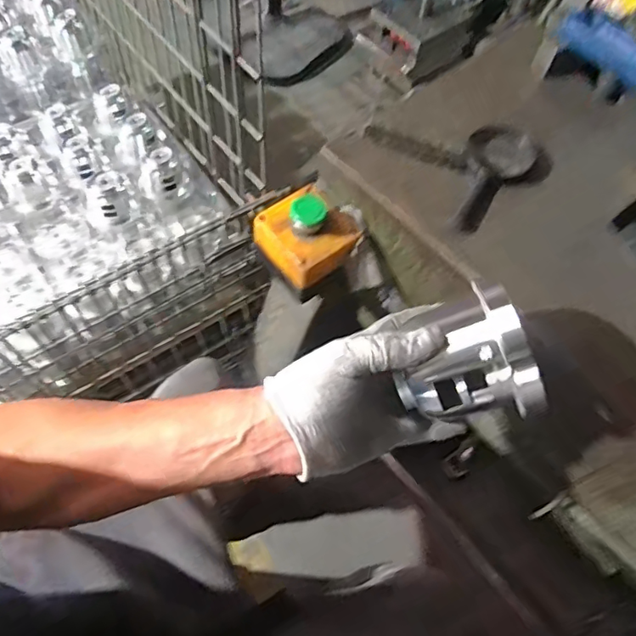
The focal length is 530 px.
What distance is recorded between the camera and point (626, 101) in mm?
548

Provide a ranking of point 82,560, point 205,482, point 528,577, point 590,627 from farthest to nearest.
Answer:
point 528,577 > point 590,627 > point 82,560 > point 205,482

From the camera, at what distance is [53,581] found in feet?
1.432

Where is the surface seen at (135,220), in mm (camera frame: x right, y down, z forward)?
(-327, -175, 932)

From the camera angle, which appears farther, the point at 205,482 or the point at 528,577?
the point at 528,577

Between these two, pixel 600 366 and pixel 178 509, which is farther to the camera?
pixel 178 509

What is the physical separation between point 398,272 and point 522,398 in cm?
20.6

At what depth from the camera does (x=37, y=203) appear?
3.046ft

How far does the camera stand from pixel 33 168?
0.899m

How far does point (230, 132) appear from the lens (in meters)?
0.838

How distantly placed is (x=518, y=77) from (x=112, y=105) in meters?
0.774

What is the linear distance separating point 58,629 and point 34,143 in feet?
2.868

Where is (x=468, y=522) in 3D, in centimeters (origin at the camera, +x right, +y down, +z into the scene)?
(28.3, 38.7, 101.1)

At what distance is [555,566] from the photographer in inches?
34.61

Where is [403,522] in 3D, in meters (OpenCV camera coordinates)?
(0.166, 0.398, 1.035)

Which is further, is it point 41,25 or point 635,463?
point 41,25

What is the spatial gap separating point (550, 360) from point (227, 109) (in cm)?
59.5

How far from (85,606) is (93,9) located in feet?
3.642

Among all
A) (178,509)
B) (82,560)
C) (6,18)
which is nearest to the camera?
(82,560)

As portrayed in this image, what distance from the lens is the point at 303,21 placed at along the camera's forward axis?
65.65 inches

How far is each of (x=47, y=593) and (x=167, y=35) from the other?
821mm

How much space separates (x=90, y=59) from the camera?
1064 mm

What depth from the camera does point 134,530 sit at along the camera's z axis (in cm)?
49.3
